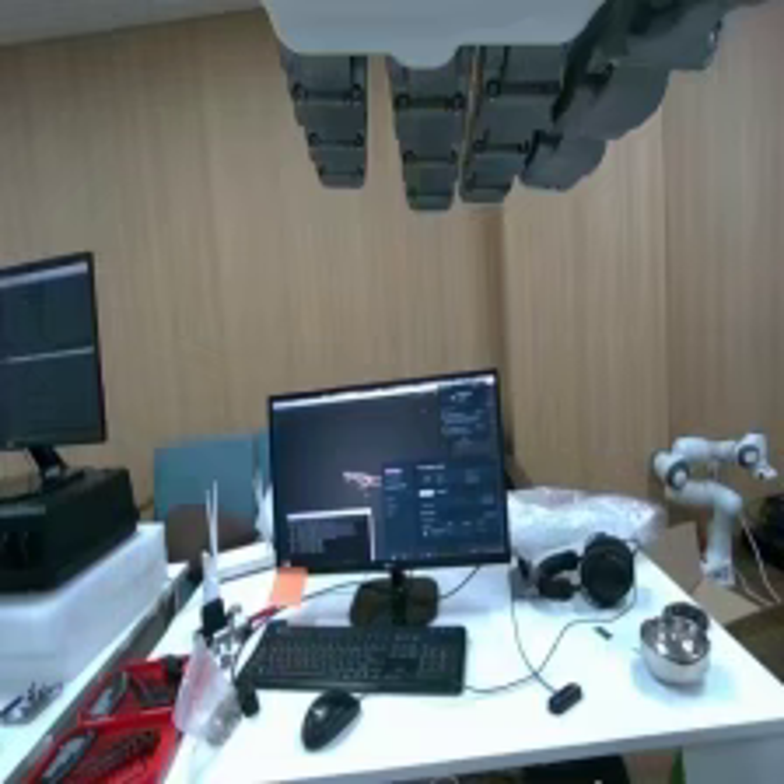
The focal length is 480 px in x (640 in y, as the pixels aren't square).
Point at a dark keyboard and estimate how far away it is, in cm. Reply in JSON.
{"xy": [393, 659], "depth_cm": 93.8}
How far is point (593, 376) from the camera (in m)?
2.652
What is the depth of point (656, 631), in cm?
86.3
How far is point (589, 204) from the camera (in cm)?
260.9
